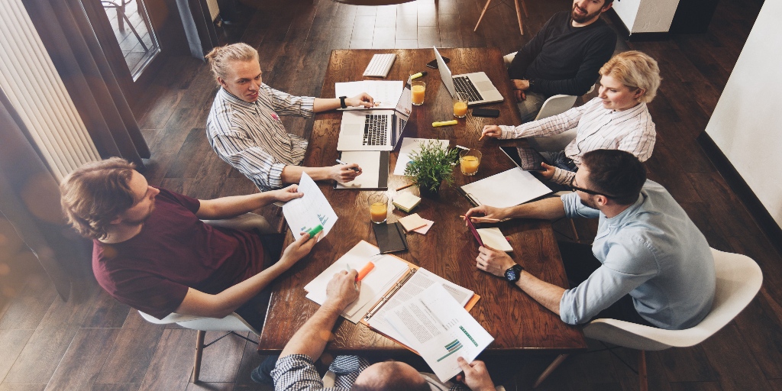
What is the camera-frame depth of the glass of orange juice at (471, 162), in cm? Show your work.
Edge pixels: (470, 149), (470, 176)
True size parallel to the image plane ≈ 12.2 cm
Size in pixels = 176 − 149 = 27 px
Focal length ≈ 470 px
Distance = focal length × true size / size in pixels = 470 × 12.2 / 27 = 212.4 cm
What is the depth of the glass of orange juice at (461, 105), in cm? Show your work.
Edge pixels: (459, 93), (459, 118)
True size parallel to the image plane ≈ 13.5 cm
Size in pixels = 118 − 93 = 25 px
Distance = focal length × true size / size in pixels = 470 × 13.5 / 25 = 253.8 cm
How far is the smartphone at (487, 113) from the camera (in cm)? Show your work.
Edge pixels: (471, 111), (499, 114)
True size parallel to the image plane ≈ 15.5 cm
Size in pixels = √((499 − 471)² + (114 − 111)²) = 28 px
Distance = focal length × true size / size in pixels = 470 × 15.5 / 28 = 260.2 cm
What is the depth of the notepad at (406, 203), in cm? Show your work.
Edge pixels: (391, 200), (421, 200)
True size parallel to the image plane ≈ 12.6 cm
Size in pixels = 421 − 391 = 30 px
Distance = focal length × true size / size in pixels = 470 × 12.6 / 30 = 197.4 cm
